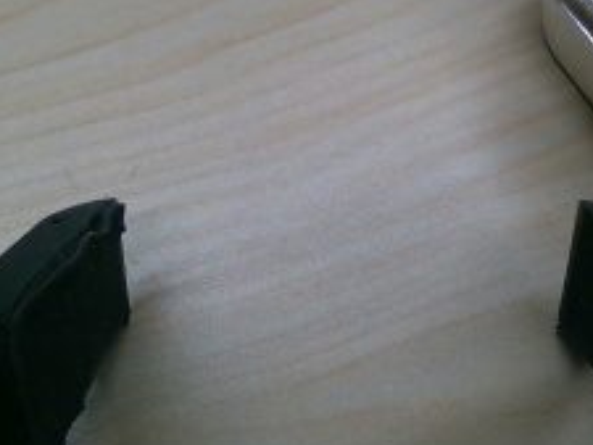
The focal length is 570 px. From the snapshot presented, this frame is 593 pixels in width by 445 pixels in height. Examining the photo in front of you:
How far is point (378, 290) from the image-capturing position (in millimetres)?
106

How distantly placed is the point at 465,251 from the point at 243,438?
53 mm

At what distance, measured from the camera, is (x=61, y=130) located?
0.122 m

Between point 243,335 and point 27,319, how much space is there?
0.043 meters

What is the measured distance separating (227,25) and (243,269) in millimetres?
63

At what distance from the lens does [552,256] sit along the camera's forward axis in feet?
0.356

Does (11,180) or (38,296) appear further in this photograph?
(11,180)

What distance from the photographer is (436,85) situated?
0.127 meters

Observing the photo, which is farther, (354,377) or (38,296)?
(354,377)

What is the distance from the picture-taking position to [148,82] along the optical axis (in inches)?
5.03

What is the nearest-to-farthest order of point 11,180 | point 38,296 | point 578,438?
point 38,296, point 578,438, point 11,180

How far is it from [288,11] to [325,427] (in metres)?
0.095

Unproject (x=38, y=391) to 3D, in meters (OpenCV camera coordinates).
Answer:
(-0.031, 0.020, 0.068)

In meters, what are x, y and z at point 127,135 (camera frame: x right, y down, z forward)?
(-0.036, -0.019, 0.121)

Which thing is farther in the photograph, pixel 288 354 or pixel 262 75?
pixel 262 75

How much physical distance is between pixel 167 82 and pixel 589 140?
0.303 ft

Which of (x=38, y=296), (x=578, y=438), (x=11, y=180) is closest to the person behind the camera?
(x=38, y=296)

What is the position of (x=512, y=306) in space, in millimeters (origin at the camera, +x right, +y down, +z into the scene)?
(39, 15, 104)

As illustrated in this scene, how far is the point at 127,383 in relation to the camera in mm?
98

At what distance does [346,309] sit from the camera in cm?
10.4

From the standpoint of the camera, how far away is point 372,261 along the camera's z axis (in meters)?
0.108

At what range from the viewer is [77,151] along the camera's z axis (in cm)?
12.0

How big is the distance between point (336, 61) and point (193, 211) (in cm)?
4.9
